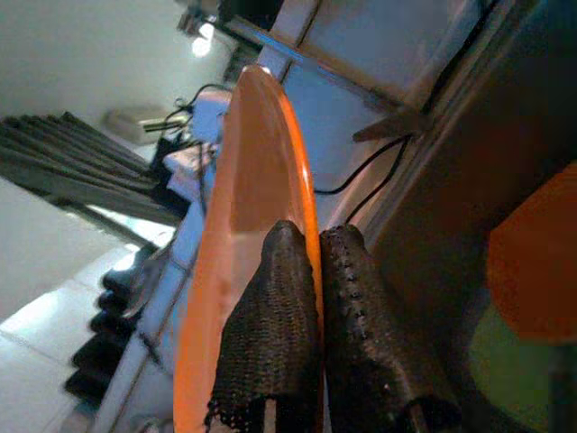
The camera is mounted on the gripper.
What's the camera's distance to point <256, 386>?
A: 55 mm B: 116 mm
A

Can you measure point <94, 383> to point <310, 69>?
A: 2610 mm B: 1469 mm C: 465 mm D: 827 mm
D

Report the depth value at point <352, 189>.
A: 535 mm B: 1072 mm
A

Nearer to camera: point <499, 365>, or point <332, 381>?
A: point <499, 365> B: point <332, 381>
B

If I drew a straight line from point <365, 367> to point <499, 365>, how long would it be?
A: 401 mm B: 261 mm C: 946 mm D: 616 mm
A

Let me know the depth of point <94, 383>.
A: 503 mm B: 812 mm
B

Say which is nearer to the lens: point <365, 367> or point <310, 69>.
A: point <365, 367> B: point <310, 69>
A

